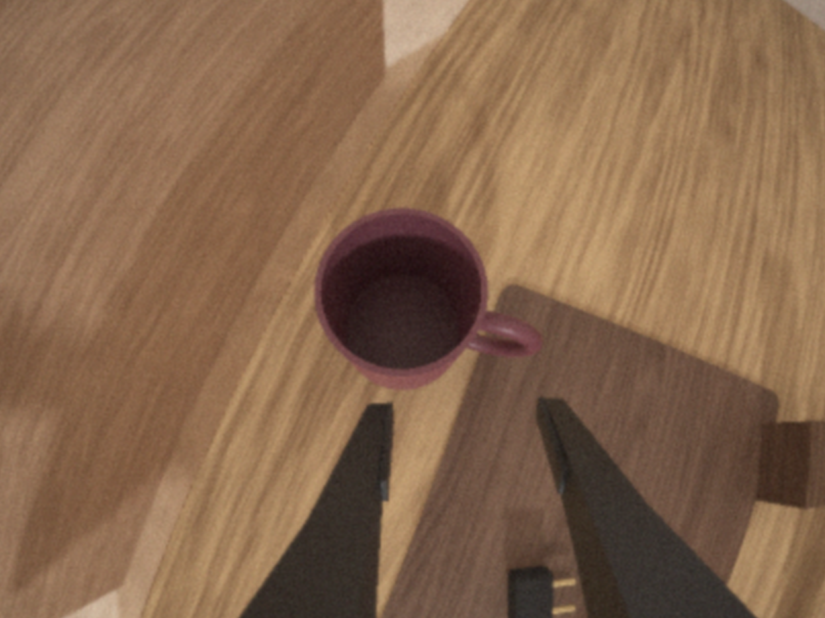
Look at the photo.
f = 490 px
* **the block at pixel (801, 463) offset from fingertips:** 238 millimetres right / 105 millimetres down / 56 millimetres forward
* **Up or down in image to aim the jaws at the charger at pixel (533, 598):** Down
* **in-plane offset from the gripper axis to the spot at (82, 21):** 300 millimetres left / 192 millimetres up
* **closest to claw, the spot at (672, 244) or the mug at pixel (410, 299):** The mug at pixel (410, 299)
* **depth of the charger at pixel (533, 598):** 257 millimetres
* **left/right shift for the charger at pixel (533, 598):** 50 millimetres right
